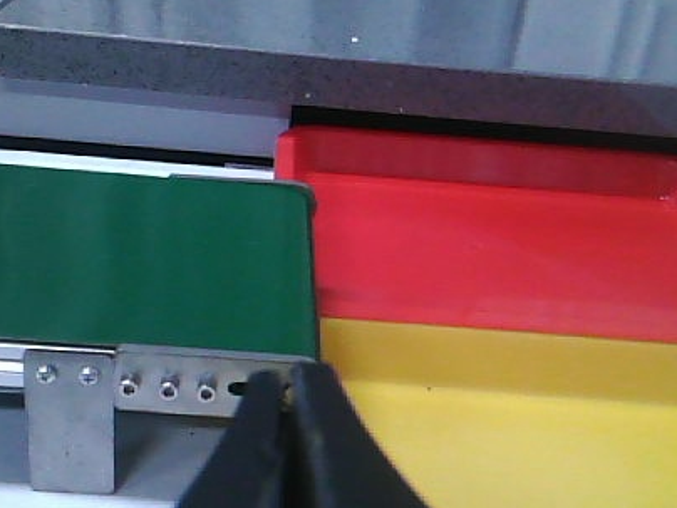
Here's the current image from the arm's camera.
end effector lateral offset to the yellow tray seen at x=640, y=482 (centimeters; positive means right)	+15
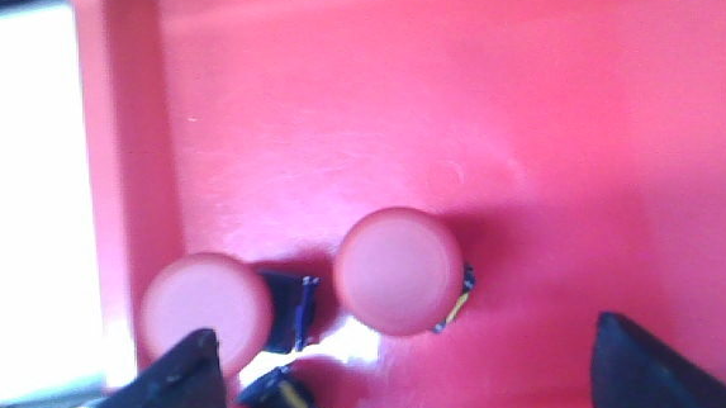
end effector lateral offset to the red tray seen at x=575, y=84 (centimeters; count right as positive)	+7
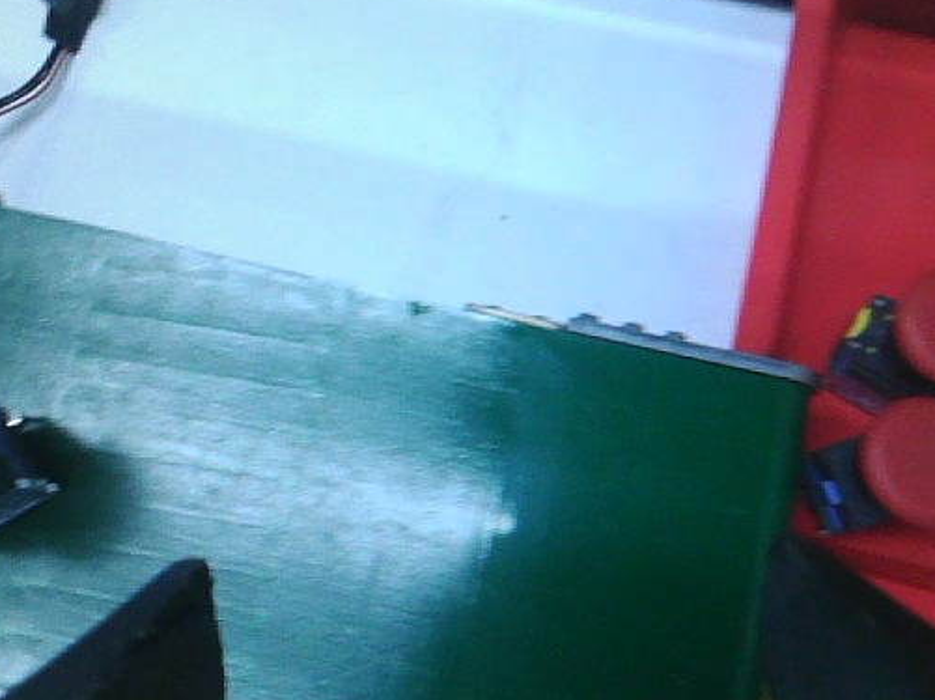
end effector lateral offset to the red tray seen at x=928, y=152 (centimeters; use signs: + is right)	+17
